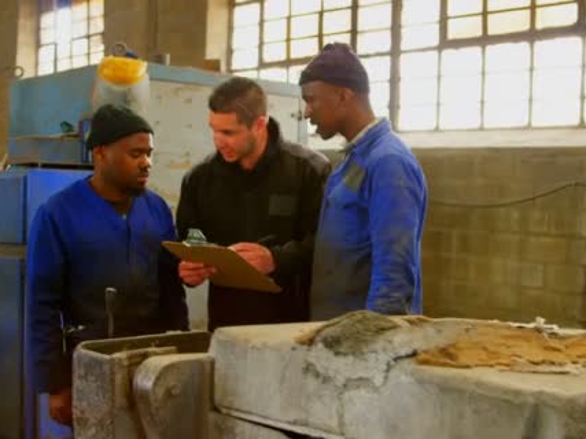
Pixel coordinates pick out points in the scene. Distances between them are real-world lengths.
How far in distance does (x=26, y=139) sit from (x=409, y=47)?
113 inches

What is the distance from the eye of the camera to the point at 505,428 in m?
1.13

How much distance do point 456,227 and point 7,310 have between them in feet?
8.89

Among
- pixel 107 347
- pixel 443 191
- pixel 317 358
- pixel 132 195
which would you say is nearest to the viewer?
pixel 317 358

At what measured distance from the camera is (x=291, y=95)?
17.1 ft

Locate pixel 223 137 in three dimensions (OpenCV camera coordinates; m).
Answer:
(-0.23, -0.27, 2.97)

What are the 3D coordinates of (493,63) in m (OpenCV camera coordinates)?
(1.26, -0.98, 5.68)

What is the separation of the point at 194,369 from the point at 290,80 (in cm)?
571

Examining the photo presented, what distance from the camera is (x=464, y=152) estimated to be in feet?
17.8

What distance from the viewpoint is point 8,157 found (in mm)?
4416

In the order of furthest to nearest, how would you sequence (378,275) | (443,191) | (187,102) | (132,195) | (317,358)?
(443,191)
(187,102)
(132,195)
(378,275)
(317,358)

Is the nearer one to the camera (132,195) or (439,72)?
(132,195)

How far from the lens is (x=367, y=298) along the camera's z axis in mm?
2415

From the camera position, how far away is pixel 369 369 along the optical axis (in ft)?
4.32

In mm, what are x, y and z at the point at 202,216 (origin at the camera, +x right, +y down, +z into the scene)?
(-306, -12, 3081)

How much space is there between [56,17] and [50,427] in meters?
6.54

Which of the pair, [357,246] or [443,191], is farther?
[443,191]

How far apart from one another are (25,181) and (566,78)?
315 centimetres

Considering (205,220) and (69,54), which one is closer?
(205,220)

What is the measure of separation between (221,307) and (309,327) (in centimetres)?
149

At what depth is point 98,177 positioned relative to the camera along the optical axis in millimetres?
2827

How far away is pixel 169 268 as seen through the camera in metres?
2.89

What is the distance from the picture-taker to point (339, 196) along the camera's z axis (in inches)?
97.1
